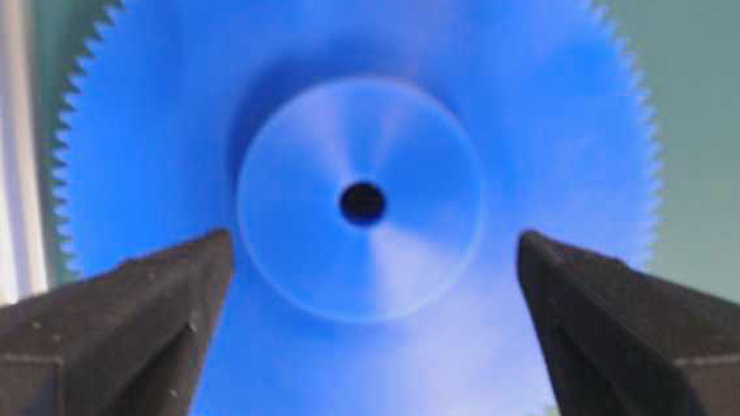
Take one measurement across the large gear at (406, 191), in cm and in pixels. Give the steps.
Real span: about 15.9 cm
Edges: (58, 191), (655, 191)
Apparent span = 655 - 58 = 597 px
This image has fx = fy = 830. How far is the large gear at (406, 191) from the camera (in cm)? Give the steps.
Distance = focal length * real span / apparent span = 830 * 15.9 / 597 = 22.1 cm
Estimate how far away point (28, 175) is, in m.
0.216
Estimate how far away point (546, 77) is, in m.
0.219
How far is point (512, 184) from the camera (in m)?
0.222
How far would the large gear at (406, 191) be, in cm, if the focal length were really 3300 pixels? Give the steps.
Distance = focal length * real span / apparent span = 3300 * 15.9 / 597 = 87.9 cm
